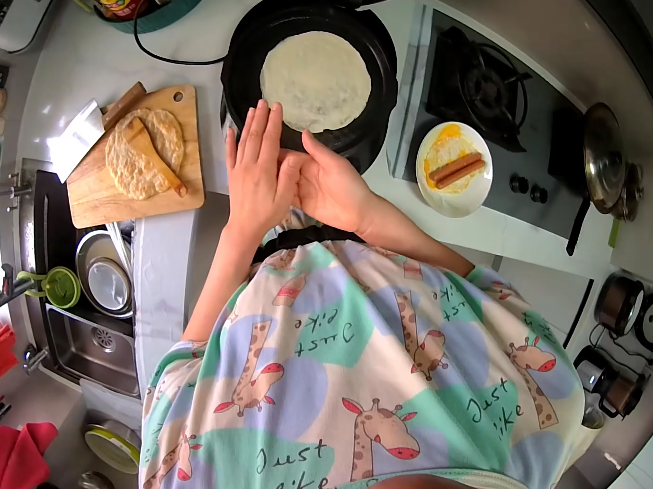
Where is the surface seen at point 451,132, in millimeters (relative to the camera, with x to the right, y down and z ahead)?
(271, -238, 554)

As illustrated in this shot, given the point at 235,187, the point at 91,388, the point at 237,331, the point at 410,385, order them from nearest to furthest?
the point at 410,385, the point at 237,331, the point at 235,187, the point at 91,388

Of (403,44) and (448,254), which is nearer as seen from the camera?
(448,254)

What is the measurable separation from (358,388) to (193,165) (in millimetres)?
487

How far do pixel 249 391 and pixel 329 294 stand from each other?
0.115m

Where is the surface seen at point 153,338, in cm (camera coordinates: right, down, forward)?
(-41.7, 23.5, 59.3)

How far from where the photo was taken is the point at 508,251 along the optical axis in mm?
686

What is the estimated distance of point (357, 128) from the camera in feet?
1.656

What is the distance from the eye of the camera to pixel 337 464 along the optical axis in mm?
145

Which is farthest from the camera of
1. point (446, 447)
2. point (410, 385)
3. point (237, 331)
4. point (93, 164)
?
point (93, 164)

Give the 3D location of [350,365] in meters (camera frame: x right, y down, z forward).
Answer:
(0.018, 0.090, 0.204)

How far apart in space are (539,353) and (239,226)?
14.10 inches

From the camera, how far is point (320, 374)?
0.665ft

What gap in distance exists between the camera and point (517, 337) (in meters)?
0.208

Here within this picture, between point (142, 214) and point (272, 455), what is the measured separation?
0.530 metres

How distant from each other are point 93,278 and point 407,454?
856mm

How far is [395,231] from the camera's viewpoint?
352 mm

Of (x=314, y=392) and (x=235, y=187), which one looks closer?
(x=314, y=392)

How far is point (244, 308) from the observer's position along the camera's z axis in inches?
10.40

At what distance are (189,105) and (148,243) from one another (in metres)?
0.301

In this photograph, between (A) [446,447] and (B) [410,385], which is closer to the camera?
(A) [446,447]

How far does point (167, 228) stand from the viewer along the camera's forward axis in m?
0.539

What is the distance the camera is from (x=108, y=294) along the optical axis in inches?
25.40
